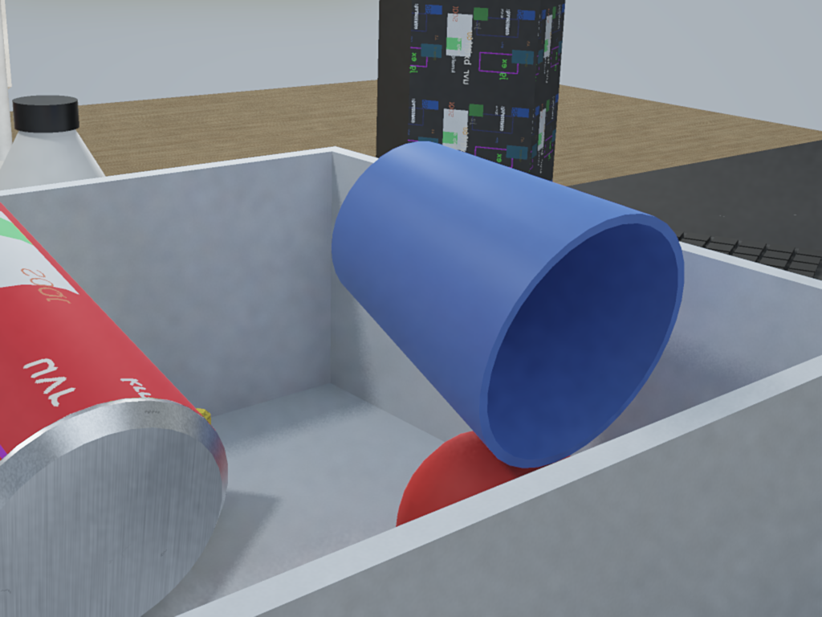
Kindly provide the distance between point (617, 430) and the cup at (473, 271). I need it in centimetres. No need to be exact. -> ~14 cm.
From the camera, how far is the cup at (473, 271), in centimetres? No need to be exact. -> ~33 cm.
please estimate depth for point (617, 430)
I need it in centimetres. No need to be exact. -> ~44 cm.
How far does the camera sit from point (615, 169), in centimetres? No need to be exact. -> ~417 cm.
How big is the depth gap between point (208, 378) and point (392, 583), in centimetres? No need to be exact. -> ~32 cm.
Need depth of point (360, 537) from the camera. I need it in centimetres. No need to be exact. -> ~44 cm.
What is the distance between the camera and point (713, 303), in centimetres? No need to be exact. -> ~40 cm.
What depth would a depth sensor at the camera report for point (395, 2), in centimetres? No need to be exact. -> ~183 cm.
